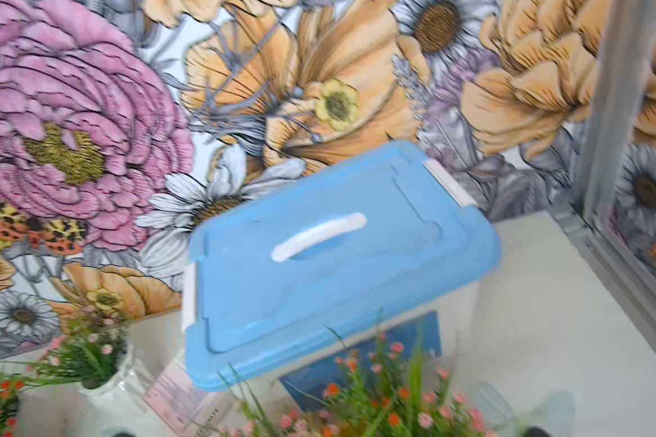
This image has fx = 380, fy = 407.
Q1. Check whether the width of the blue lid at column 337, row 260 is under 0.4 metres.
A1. Yep

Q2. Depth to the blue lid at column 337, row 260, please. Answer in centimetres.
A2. 39.0 centimetres

